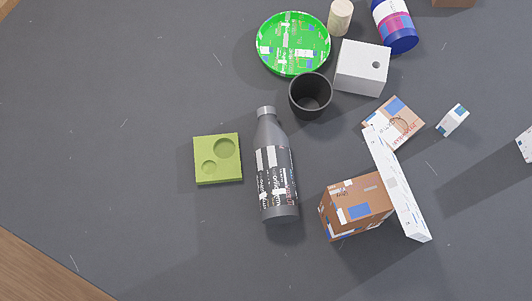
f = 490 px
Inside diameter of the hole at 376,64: 1.3 cm
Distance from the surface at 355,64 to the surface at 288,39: 13.4 cm
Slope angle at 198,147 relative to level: 0°
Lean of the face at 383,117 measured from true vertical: 90°
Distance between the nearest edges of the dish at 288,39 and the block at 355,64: 1.6 cm
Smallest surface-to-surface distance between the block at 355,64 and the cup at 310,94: 2.3 cm
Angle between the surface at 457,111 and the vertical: 90°
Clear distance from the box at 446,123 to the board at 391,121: 1.8 cm
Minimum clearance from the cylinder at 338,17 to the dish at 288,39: 0.8 cm
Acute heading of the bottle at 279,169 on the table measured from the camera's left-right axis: 83°
